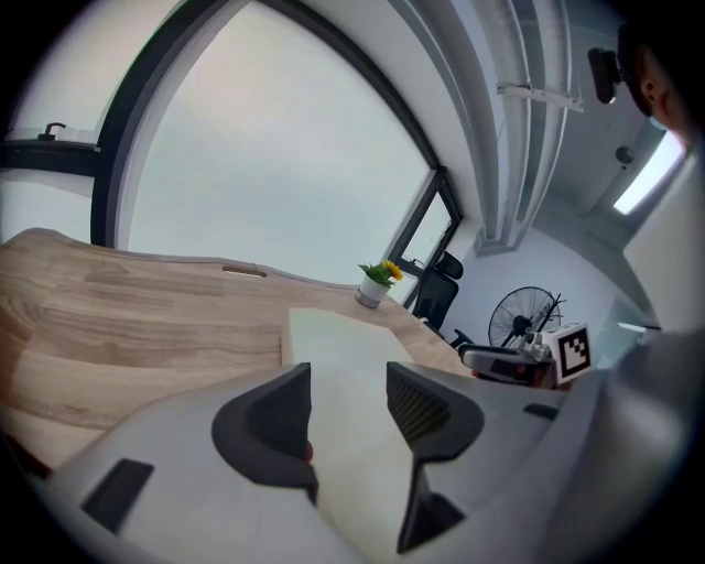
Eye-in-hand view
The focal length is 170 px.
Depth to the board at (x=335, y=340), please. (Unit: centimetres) Approximately 25.1cm.
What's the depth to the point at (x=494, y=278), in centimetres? About 226.2cm from the camera.
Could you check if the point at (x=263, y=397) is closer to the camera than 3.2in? yes
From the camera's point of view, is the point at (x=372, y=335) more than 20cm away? yes
